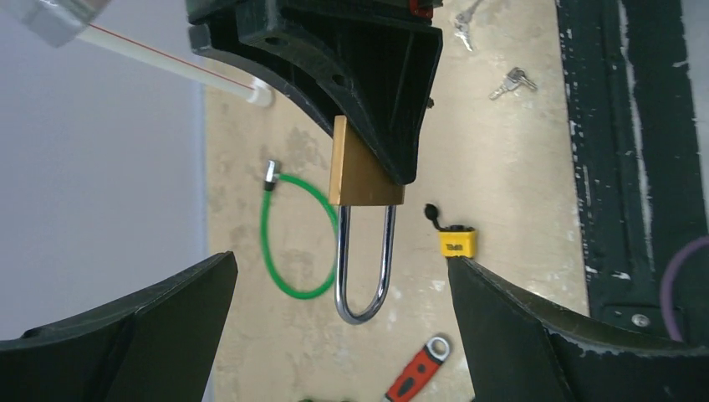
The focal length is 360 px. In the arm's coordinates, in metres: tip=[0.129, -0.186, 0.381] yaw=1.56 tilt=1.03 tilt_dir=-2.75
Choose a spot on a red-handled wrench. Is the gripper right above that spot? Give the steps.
Red-handled wrench: pixel (424, 364)
Spot straight below the gripper: (509, 240)
Gap right in the picture ≈ -0.111 m
Gap up in the picture ≈ -0.175 m
Picture right, in the arm's axes = (cos(yaw), sin(yaw)) = (cos(1.56), sin(1.56)) = (0.011, 1.000)
Picture up, in the arm's axes = (-sin(yaw), cos(yaw)) = (-1.000, 0.011)
Move = gap right × picture right + gap up × picture up = -0.111 × (0.011, 1.000) + (-0.175) × (-1.000, 0.011) = (0.174, -0.113) m
Goal = tip + move = (0.129, -0.186) + (0.174, -0.113) = (0.303, -0.299) m
Length of the move = √(0.174² + (-0.113)²) = 0.207 m
Lined up (within 0.02 m)? 0.207 ≥ 0.02, so no
